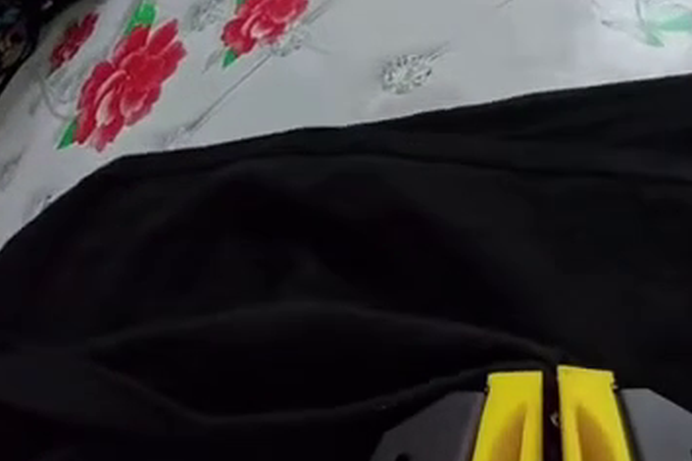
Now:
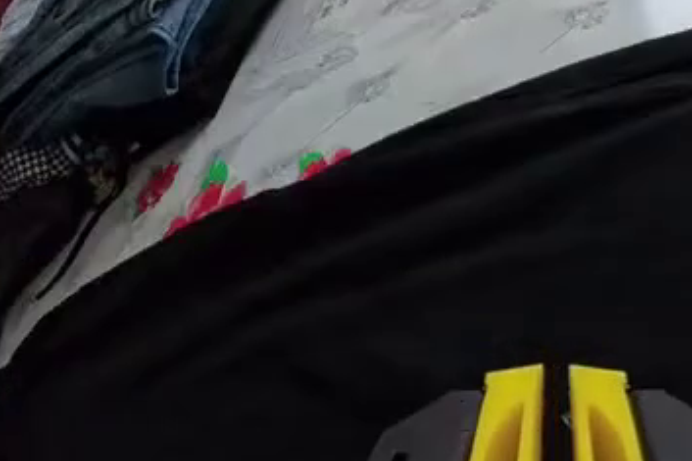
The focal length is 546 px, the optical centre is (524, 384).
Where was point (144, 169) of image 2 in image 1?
[57, 26]
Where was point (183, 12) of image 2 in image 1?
out of view
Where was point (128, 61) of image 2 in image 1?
out of view
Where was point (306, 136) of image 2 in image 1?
out of view
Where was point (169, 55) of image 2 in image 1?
out of view
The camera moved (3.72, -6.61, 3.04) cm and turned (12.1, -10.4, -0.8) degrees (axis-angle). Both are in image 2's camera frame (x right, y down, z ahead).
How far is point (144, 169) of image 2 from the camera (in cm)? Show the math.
In image 1: (57, 26)
Lens distortion: too large to triangulate
Depth ≈ 75.1 cm
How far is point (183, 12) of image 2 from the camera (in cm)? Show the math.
In image 1: out of view, so can't triangulate
Depth ≈ 59.2 cm
